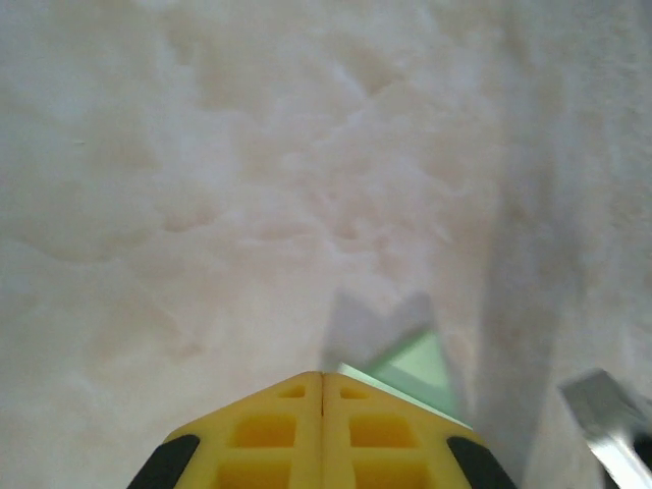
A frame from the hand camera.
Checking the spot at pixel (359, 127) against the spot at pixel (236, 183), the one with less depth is the spot at pixel (236, 183).
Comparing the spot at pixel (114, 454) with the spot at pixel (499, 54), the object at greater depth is the spot at pixel (499, 54).
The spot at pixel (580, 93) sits 14 inches from the camera.
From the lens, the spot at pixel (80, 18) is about 5 inches away.
